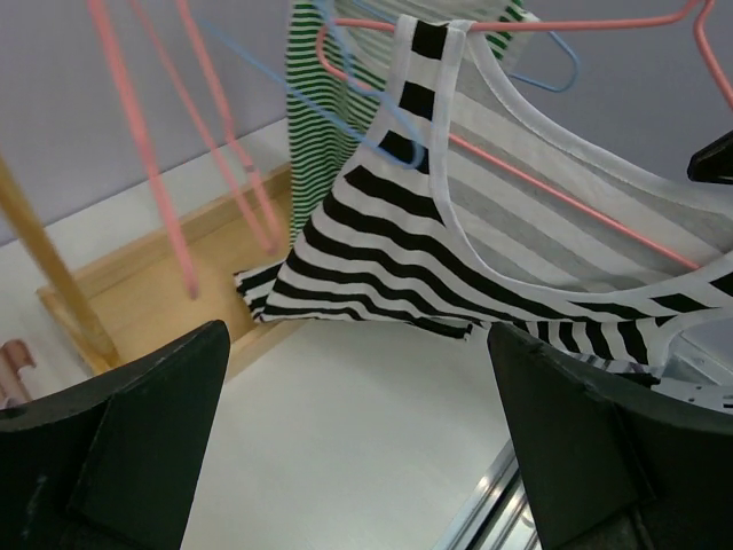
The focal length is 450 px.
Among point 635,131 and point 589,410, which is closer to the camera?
point 589,410

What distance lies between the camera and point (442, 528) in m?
0.506

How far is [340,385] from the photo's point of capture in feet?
1.948

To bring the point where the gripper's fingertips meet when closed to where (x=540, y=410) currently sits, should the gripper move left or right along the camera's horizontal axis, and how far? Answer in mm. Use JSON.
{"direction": "right", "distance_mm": 45}

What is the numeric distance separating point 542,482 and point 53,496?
103 mm

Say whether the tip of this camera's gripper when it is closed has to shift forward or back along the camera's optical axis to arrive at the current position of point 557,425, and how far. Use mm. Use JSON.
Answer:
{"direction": "back", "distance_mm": 47}

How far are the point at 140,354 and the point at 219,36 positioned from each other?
1.607ft

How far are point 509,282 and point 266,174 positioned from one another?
499 millimetres

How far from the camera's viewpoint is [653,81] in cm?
57.8

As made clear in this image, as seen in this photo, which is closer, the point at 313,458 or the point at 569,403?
the point at 569,403

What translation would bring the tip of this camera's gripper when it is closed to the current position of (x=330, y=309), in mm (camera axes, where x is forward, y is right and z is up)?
(389, -43, -18)

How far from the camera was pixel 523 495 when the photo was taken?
54.2 centimetres

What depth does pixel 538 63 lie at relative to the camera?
2.189 ft

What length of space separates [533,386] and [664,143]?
650 mm

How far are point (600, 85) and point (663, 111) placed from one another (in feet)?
0.297

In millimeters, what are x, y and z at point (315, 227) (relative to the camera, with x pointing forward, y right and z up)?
(420, -49, 49)

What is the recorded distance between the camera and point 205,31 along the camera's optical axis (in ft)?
2.205

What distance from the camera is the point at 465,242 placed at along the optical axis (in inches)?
14.54

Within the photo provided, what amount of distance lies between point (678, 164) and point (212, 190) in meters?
0.719

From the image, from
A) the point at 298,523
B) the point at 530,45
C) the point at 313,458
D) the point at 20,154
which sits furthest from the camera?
the point at 530,45

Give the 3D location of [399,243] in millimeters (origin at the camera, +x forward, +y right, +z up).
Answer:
(409, 28, 33)

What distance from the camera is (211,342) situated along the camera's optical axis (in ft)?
0.438

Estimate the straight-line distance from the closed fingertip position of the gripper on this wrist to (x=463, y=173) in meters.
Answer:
0.218

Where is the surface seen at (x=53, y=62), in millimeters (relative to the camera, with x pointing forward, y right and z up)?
(549, -391, 269)

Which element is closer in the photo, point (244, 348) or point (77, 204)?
point (244, 348)

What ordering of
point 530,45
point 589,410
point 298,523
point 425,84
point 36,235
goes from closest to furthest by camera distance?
point 589,410, point 425,84, point 36,235, point 298,523, point 530,45

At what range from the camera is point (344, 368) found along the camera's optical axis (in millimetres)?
610
